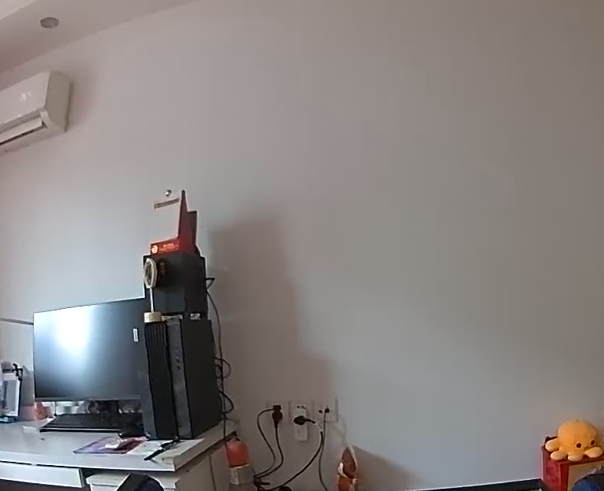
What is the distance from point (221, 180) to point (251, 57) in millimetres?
553

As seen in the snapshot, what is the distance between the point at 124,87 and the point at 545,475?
2339 mm

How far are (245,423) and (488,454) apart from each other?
2.870 ft

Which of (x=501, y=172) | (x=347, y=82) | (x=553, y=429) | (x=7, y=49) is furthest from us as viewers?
(x=7, y=49)

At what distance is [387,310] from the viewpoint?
5.391 ft

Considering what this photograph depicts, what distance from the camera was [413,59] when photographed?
1.82 m

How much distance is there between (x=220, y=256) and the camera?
1791 millimetres

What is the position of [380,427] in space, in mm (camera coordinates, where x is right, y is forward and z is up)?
(264, 1571, -622)

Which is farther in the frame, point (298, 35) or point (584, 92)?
point (298, 35)

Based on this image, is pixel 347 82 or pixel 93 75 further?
pixel 93 75

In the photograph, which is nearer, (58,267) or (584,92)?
(584,92)

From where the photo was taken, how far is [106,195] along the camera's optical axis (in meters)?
1.95

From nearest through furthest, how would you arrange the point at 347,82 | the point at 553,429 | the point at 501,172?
the point at 553,429 < the point at 501,172 < the point at 347,82

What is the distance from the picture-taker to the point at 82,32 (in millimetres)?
2133

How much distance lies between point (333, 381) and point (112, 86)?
64.25 inches

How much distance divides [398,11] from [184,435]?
5.924 ft

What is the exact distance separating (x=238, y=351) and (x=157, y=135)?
962mm

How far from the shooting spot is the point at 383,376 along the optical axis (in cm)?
160.2

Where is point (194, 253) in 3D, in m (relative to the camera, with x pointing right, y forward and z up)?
(-0.360, 1.609, -0.019)

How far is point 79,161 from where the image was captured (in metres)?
2.02

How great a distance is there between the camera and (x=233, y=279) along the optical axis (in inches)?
69.45

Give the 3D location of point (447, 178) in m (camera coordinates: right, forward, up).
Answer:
(0.515, 1.697, 0.253)

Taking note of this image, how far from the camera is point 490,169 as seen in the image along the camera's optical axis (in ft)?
5.50
